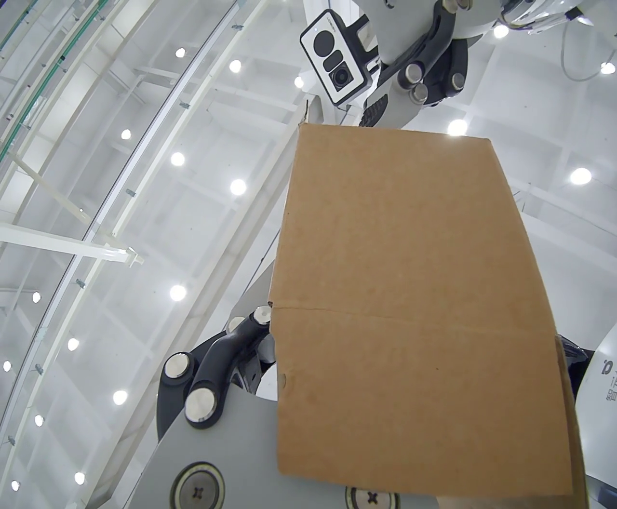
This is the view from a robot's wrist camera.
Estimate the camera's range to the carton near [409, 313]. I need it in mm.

53 mm.

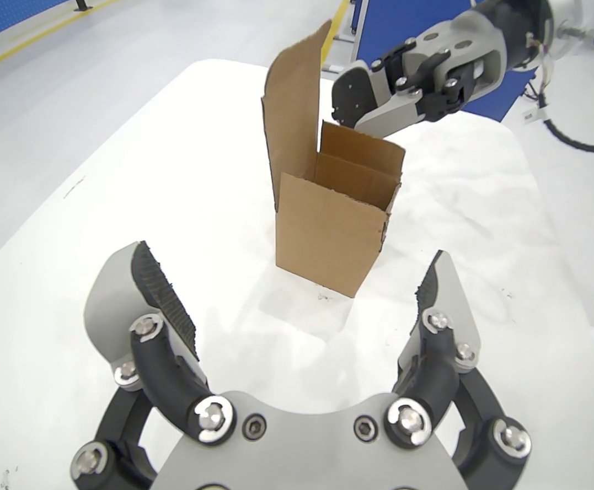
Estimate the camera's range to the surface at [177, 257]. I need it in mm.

257 mm.

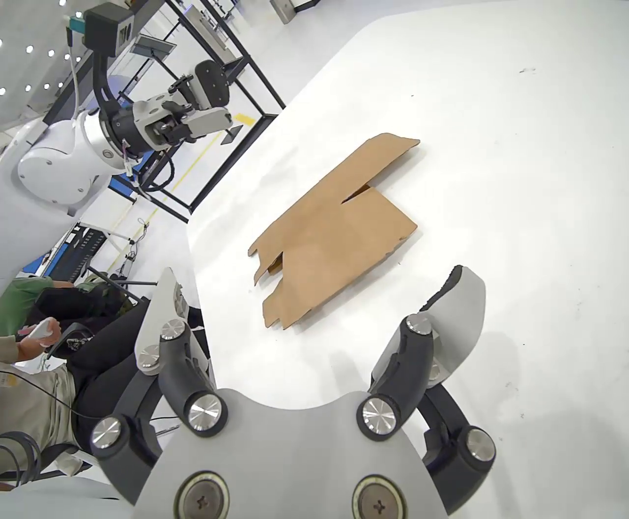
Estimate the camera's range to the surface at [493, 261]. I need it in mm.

159 mm.

